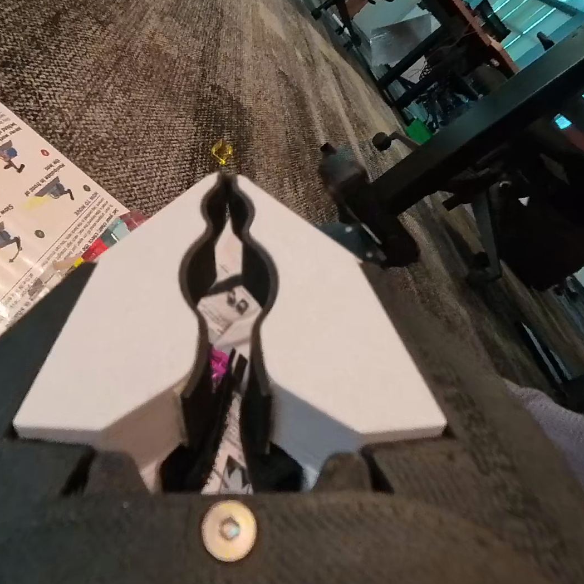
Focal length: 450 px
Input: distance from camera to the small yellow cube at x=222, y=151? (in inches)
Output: 26.4 inches.
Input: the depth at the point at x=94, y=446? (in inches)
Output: 2.5 inches.
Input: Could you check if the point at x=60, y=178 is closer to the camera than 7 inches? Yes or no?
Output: No.
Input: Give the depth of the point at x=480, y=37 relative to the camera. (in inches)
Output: 101.0 inches.
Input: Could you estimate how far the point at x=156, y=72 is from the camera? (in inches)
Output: 26.3 inches.
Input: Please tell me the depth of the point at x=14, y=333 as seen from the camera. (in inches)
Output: 3.0 inches.
